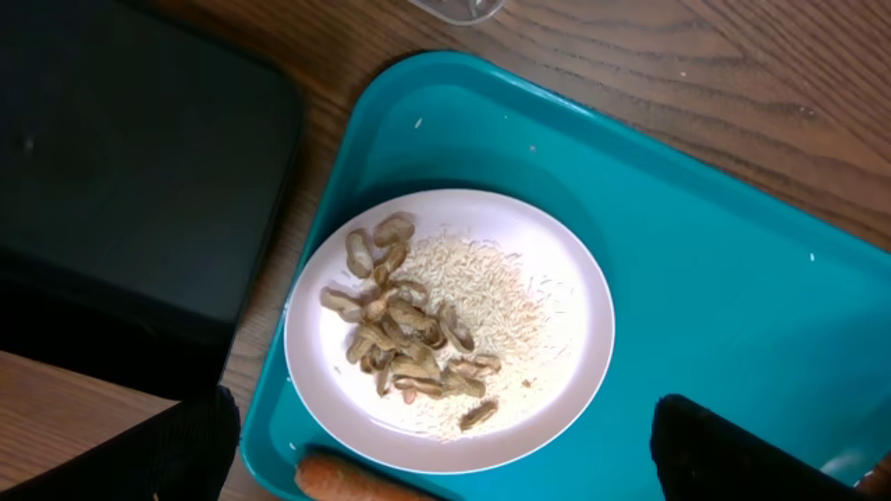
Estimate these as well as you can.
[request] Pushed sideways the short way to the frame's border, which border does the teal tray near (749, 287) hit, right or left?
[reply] right
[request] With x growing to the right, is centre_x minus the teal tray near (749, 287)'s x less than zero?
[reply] yes
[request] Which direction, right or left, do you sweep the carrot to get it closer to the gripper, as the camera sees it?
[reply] right
